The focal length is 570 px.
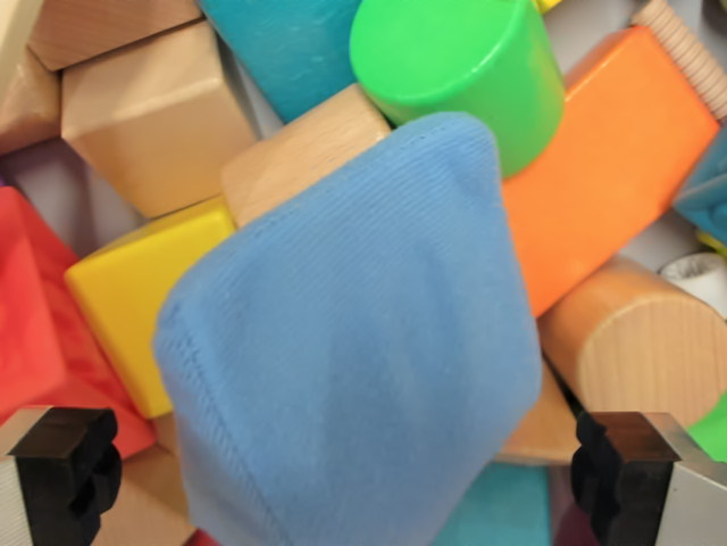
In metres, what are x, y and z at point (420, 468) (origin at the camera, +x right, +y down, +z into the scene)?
(0.009, 0.036, 0.106)

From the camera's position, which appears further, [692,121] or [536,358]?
[692,121]

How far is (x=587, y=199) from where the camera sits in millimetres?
164

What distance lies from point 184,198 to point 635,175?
130 mm

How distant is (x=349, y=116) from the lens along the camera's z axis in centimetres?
14.4

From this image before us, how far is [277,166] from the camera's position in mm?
144

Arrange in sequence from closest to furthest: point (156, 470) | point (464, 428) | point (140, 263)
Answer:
point (464, 428), point (140, 263), point (156, 470)

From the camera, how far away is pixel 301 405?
0.089m

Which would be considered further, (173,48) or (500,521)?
(500,521)

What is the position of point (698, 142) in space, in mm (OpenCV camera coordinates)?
(90, -36, 159)

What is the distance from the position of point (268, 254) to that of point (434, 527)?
6.6cm

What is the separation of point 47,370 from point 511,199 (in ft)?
0.400

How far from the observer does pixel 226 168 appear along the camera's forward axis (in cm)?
15.1

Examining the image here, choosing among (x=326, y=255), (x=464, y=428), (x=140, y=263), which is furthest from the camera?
(x=140, y=263)

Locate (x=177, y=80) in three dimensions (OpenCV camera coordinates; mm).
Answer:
(-51, -51, 151)

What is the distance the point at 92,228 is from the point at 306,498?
0.130 metres

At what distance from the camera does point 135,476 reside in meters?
0.162

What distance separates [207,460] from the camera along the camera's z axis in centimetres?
9.2

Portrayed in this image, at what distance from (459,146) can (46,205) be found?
13.9 centimetres

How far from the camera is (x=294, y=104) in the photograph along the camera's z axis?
0.160m

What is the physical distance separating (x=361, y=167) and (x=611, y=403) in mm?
103

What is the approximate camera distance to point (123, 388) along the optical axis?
0.482ft

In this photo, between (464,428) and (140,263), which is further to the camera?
(140,263)
